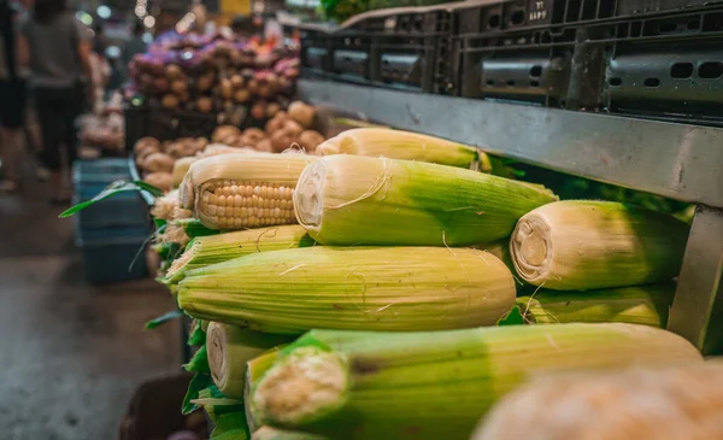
The true width of the green corn husk at pixel 352,289 is 5 centimeters.
The true length of the green corn husk at pixel 352,289, not its pixel size, is 22 centimeters.
